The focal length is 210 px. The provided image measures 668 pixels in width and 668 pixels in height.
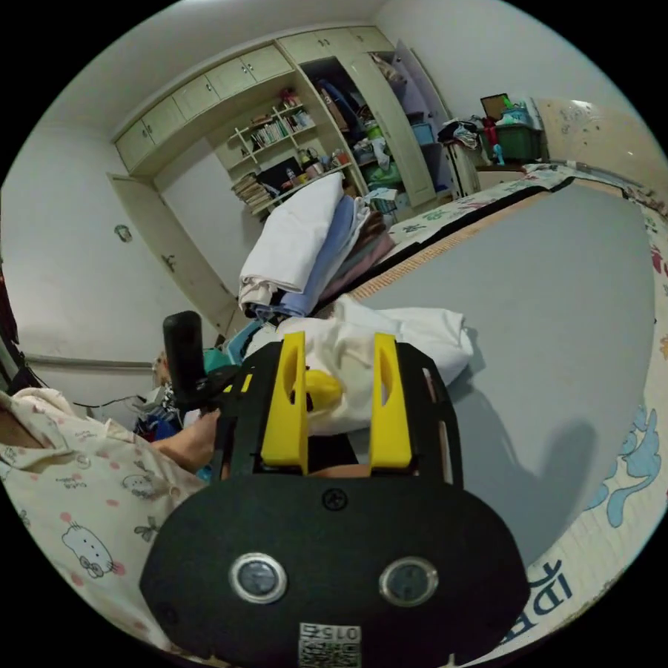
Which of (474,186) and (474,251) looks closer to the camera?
(474,251)

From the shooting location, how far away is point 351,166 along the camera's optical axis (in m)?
3.37

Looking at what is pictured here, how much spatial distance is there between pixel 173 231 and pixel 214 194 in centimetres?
118.3

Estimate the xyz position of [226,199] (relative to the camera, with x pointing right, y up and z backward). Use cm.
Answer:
(-236.4, 294.3, -372.4)

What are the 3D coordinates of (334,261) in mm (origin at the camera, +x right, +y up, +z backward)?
(2, 321, -896)

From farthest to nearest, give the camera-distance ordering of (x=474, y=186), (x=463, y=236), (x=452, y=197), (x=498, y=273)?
(x=452, y=197) → (x=474, y=186) → (x=463, y=236) → (x=498, y=273)

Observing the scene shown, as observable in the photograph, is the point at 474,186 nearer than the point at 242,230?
Yes

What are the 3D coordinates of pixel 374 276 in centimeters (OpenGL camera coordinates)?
(19.4, 28.3, -99.0)

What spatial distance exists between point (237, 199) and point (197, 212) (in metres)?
0.97

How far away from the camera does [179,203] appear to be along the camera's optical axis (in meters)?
3.41

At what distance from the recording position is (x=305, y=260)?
813mm

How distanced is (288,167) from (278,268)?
13.906 feet

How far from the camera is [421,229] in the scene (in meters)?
1.18

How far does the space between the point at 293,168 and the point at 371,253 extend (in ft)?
13.53

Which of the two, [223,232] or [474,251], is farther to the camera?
[223,232]

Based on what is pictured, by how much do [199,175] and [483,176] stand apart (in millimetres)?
5356

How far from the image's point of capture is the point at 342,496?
0.05 m

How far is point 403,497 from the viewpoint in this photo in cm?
4.3

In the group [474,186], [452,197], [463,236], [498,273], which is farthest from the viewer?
[452,197]

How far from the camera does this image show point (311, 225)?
0.85 meters

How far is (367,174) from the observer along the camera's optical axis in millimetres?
3564

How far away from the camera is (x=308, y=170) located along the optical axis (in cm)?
351.8

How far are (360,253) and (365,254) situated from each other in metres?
0.03
